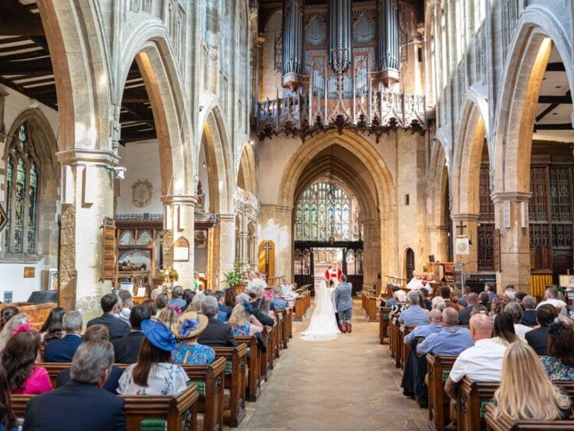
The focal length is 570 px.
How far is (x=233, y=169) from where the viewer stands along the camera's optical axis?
55.5 feet

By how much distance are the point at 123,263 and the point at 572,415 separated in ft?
52.3

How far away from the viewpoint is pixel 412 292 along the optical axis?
28.8ft

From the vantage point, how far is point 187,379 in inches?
157

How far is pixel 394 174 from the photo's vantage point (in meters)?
22.0

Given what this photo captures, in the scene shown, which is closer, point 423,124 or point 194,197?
point 194,197

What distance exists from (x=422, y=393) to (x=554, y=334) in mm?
2900

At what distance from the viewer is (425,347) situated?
5688 mm

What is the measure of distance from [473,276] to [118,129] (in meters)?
9.90

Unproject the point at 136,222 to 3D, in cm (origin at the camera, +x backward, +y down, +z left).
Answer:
(-1722, 22, 449)

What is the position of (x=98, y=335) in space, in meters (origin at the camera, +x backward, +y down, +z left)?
(-3.77, 0.78, 1.22)

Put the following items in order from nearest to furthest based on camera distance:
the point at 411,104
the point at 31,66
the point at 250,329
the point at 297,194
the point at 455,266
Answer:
the point at 250,329 → the point at 31,66 → the point at 455,266 → the point at 411,104 → the point at 297,194

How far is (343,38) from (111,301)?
17652 millimetres

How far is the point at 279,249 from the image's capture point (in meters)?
22.7

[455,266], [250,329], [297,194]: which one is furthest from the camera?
[297,194]

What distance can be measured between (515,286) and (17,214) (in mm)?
11669

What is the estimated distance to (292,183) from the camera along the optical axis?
2257 cm

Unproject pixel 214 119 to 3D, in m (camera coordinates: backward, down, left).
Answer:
(-15.43, -2.59, 1.94)

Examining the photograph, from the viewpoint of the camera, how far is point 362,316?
17.9 m

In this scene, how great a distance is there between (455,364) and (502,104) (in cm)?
890

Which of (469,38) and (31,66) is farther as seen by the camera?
(469,38)

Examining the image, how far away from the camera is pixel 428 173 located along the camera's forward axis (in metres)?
21.5

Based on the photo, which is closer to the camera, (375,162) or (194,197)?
(194,197)
